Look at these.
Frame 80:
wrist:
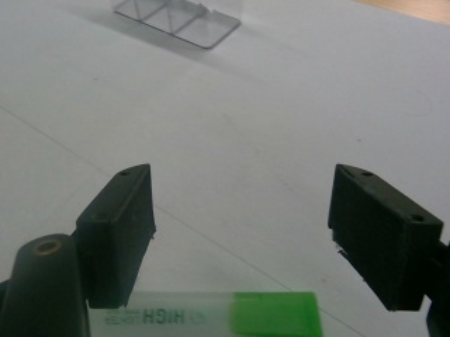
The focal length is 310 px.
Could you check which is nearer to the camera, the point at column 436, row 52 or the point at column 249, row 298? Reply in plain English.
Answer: The point at column 249, row 298.
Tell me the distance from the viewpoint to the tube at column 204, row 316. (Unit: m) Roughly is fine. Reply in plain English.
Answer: Estimated at 0.14 metres.
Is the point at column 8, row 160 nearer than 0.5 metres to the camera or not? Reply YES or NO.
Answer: YES
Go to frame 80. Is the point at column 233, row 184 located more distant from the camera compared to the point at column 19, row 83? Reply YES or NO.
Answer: NO
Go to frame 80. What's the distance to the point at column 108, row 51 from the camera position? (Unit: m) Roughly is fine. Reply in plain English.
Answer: 0.27 metres.
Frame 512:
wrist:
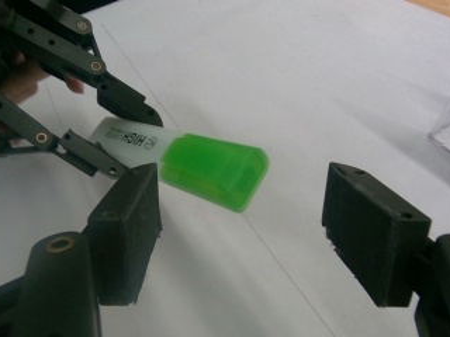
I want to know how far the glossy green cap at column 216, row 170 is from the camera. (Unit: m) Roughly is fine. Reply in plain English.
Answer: Somewhere near 0.12 metres.
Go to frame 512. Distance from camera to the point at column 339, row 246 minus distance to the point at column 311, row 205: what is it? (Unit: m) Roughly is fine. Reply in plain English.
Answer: Roughly -0.12 metres.
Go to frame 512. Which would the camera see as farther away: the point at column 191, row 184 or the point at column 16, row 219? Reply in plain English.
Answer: Farther: the point at column 16, row 219
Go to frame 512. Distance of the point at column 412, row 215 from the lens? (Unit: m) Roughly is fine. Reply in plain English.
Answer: Looks like 0.07 metres.
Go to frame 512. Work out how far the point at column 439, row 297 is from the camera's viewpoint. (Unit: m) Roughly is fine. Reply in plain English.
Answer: Close to 0.06 metres.
